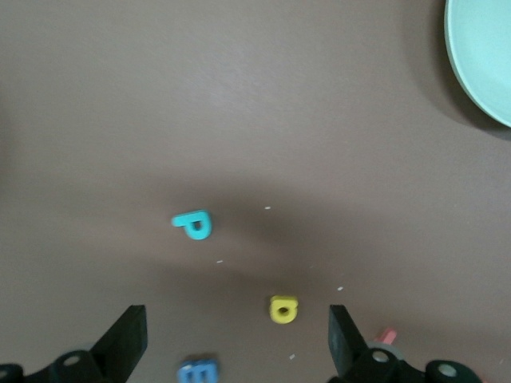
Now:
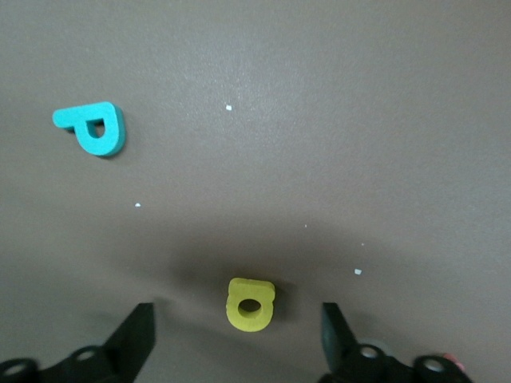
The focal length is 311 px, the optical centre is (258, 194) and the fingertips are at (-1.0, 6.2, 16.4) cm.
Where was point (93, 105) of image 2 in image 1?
[194, 213]
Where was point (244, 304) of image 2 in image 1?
[280, 310]
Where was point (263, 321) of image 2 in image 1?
[291, 318]
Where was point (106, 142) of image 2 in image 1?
[202, 233]
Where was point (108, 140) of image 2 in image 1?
[203, 232]
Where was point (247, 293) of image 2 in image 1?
[282, 304]
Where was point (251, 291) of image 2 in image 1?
[284, 303]
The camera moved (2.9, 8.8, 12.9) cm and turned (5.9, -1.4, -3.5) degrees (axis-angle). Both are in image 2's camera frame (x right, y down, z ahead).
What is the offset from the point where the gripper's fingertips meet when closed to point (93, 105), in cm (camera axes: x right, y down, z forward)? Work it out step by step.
In image 1: (194, 213)
Lens distortion: small
With the camera's turn undone = (194, 213) rotated by (-5.9, 1.4, 3.5) degrees = (199, 242)
Shift in y = 242 − 105 = 137 px
Pixels from centre = 242 − 194 = 48 px
Depth = (focal length × move down − pixels from centre × move ahead) / shift = (311 × 8.8 − 48 × 12.9) / 137 = (2736.8 − 619.2) / 137 = 2117.6 / 137 = 15.5 cm
Right of the camera = (x − centre x) × depth / focal length = (93 − 258) × 15.5 / 311 = -8.2 cm
Down from the camera = (y − centre y) × depth / focal length = (105 − 194) × 15.5 / 311 = -4.4 cm
From the fingertips = (right, down, depth) − fingertips = (-8.2, -4.4, 15.5) − (-1.0, 6.2, 16.4) = (-7.2, -10.6, -0.9) cm
Between the fingers? no
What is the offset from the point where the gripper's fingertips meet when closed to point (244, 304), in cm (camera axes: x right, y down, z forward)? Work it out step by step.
In image 1: (280, 310)
Lens distortion: small
With the camera's turn undone = (280, 310) rotated by (-5.9, 1.4, 3.5) degrees = (280, 350)
Shift in y = 350 − 304 = 46 px
Pixels from centre = 350 − 194 = 156 px
Depth = (focal length × move down − pixels from centre × move ahead) / shift = (311 × 8.8 − 156 × 12.9) / 46 = (2736.8 − 2012.4) / 46 = 724.4 / 46 = 15.7 cm
Right of the camera = (x − centre x) × depth / focal length = (244 − 258) × 15.7 / 311 = -0.7 cm
Down from the camera = (y − centre y) × depth / focal length = (304 − 194) × 15.7 / 311 = 5.6 cm
From the fingertips = (right, down, depth) − fingertips = (-0.7, 5.6, 15.7) − (-1.0, 6.2, 16.4) = (0.3, -0.6, -0.7) cm
Between the fingers? yes
